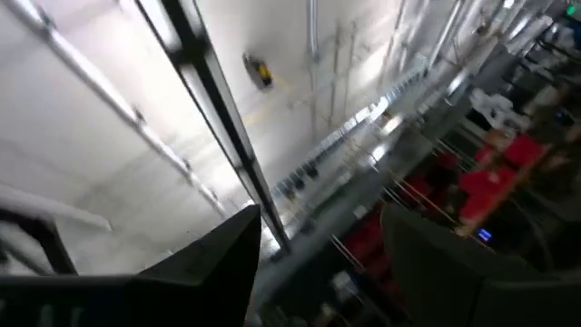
Please estimate how far the surface at <6, 104> lies from the surface at <436, 119>. No need to be exact. Answer: 4.5 meters.
camera to the surface at <402, 231> longer than camera to the surface at <309, 125>? Reply YES or NO. Answer: NO.
Looking at this photo, is the surface at <87, 258> or the surface at <310, 258> farther from where the picture was taken? Answer: The surface at <310, 258>.
please estimate depth for the surface at <436, 119>
No need to be exact. Answer: 4.3 meters.
